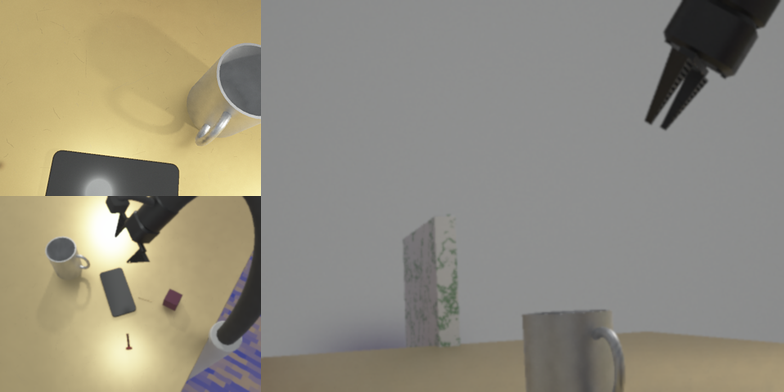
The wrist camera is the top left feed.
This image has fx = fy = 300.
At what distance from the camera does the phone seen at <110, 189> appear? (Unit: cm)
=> 36.9 centimetres
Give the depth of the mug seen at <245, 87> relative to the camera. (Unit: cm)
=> 41.6 centimetres
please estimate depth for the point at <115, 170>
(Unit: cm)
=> 37.7 centimetres
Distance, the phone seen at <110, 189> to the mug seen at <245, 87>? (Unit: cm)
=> 22.8 centimetres
